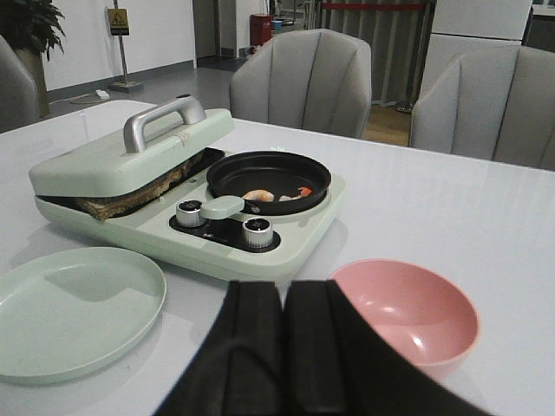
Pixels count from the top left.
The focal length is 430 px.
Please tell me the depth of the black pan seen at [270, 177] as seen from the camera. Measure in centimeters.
roughly 61.2 cm
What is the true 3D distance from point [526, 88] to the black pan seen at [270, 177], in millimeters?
roughly 911 mm
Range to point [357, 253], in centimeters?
roughly 54.4 cm
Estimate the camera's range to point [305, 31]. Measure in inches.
roughly 55.8 in
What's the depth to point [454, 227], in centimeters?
roughly 61.1 cm
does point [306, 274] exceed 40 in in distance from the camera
no
